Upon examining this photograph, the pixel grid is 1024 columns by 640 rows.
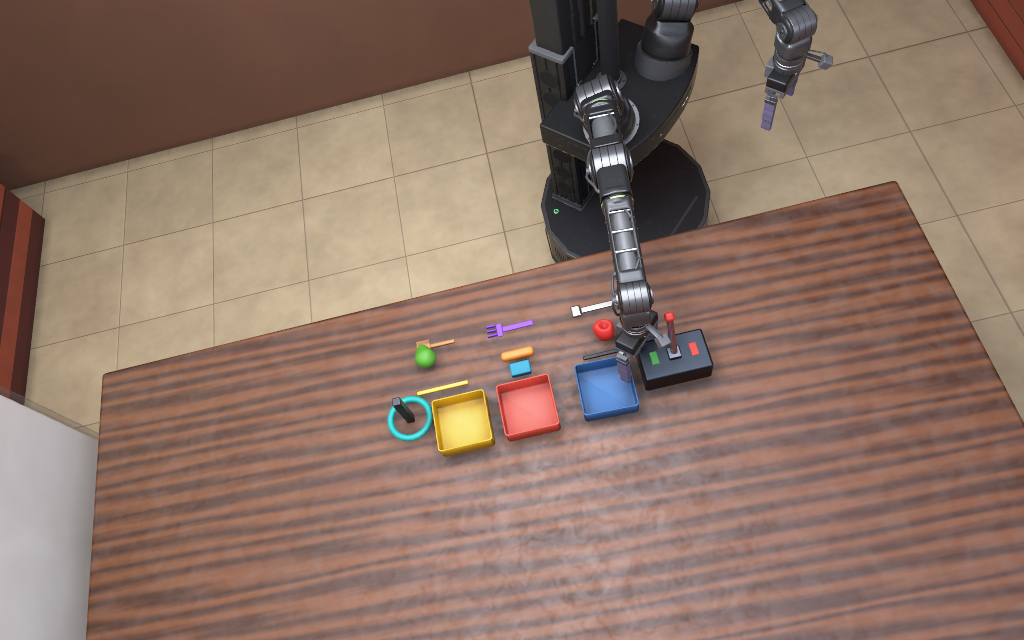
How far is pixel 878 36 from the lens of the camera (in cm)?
315.6

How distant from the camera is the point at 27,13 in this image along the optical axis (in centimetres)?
277.7

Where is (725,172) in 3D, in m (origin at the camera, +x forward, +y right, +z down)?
(2.983, 0.828, -0.572)

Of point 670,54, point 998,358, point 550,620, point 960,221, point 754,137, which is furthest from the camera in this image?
point 754,137

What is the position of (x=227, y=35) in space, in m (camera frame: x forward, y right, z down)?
(3.016, -1.116, -1.116)

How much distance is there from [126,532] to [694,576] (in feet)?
4.43

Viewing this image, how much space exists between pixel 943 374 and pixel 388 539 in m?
1.32

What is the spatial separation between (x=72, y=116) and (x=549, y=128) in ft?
7.33

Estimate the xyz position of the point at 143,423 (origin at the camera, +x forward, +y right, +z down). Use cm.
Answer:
(199.8, -95.8, 26.9)

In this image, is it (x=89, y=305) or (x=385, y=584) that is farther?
(x=89, y=305)

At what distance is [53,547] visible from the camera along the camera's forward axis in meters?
2.04

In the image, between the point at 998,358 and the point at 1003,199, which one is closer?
the point at 998,358

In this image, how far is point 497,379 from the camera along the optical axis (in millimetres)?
1900

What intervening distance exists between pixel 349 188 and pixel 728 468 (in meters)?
2.10

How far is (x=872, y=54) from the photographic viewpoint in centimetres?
312.1

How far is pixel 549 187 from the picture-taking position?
2772 mm

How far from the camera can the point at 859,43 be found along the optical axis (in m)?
3.15

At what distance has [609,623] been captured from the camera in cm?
161.9

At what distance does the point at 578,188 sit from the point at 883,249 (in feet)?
3.37

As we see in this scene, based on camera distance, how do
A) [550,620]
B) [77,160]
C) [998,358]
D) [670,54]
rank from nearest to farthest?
[550,620], [670,54], [998,358], [77,160]

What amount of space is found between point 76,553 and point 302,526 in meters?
0.79

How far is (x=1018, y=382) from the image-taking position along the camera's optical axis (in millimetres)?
2468

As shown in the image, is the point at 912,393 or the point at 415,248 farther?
the point at 415,248
